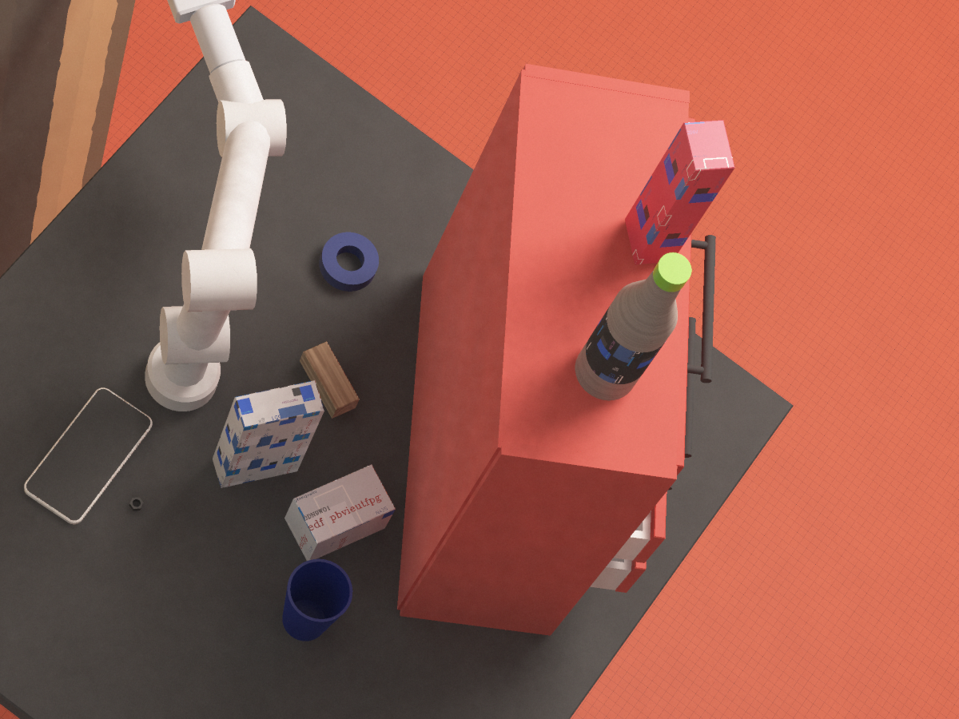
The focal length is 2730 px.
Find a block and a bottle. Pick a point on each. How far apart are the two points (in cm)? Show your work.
Block: pixel (329, 379), depth ~ 301.3 cm
Bottle: pixel (632, 331), depth ~ 243.1 cm
Difference in the image plane ~ 30.5 cm
Depth difference = 301.3 - 243.1 = 58.2 cm
Distance = sqrt(difference in the image plane**2 + depth difference**2) = sqrt(30.5**2 + 58.2**2) = 65.7 cm
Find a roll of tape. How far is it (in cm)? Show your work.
Position in the image: (342, 275)
Opposite edges: (322, 251), (375, 272)
Apparent span = sqrt((375 - 322)**2 + (272 - 251)**2) = 57 px
Real span ~ 6.4 cm
Depth = focal length * real span / apparent span = 2730 * 6.4 / 57 = 306.5 cm
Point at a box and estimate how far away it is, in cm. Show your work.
Position in the image: (679, 191)
Opposite edges: (651, 175), (706, 209)
Apparent span = sqrt((706 - 651)**2 + (209 - 175)**2) = 65 px
Real span ~ 6.2 cm
Depth = focal length * real span / apparent span = 2730 * 6.2 / 65 = 260.4 cm
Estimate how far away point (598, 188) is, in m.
2.649
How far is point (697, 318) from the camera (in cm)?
425.1
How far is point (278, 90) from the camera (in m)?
3.172
